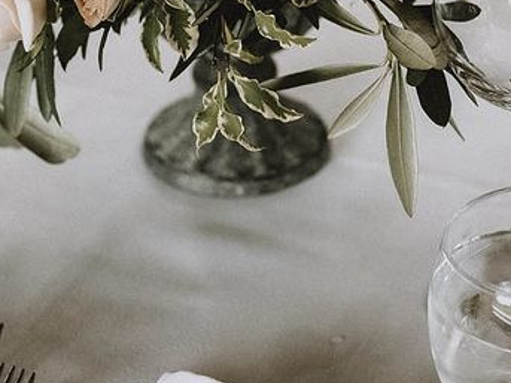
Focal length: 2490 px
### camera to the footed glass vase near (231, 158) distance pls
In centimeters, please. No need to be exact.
110 cm

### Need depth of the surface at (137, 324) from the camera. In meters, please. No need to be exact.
1.02 m

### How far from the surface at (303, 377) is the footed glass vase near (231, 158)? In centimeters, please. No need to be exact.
15 cm

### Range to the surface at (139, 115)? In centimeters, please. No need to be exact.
117 cm

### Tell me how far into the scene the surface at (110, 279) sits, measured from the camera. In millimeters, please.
1054 mm

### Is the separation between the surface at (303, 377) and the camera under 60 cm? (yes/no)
no

